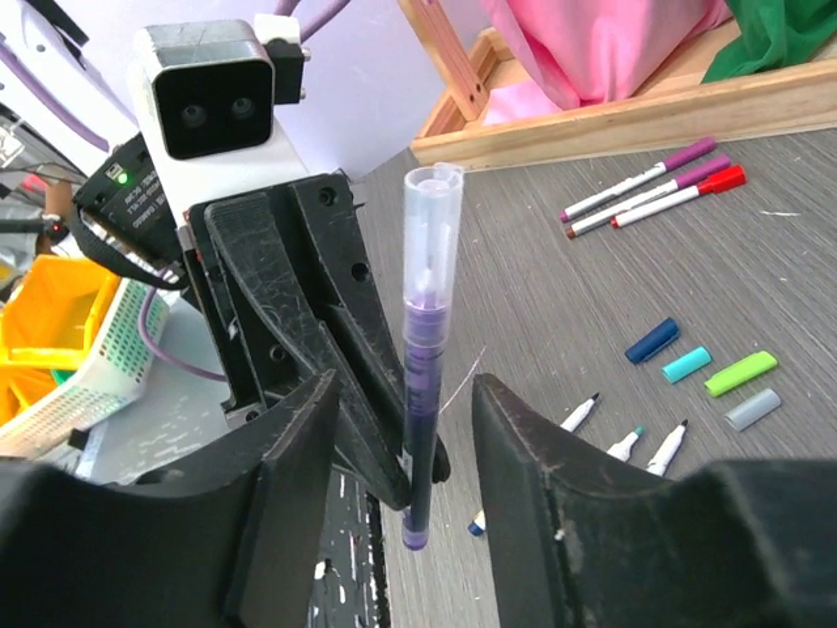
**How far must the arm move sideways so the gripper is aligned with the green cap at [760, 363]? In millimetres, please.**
221 right

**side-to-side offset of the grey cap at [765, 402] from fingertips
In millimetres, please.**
216 right

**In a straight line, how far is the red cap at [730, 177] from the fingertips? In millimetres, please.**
386

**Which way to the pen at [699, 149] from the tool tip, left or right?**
right

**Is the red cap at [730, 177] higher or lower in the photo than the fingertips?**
higher

